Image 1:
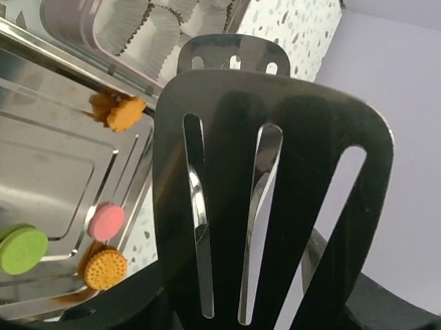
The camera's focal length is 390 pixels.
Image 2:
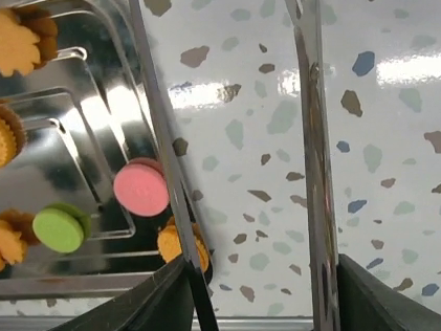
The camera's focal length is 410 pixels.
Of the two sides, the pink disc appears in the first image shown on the left.
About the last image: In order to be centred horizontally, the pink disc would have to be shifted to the right.
